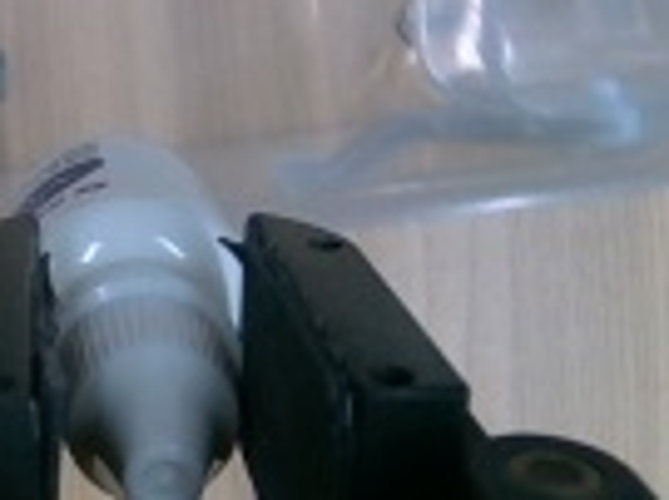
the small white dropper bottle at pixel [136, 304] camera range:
0.099 m
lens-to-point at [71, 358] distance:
0.096 m
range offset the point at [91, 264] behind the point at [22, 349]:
0.025 m
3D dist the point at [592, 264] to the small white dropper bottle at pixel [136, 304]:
0.254 m
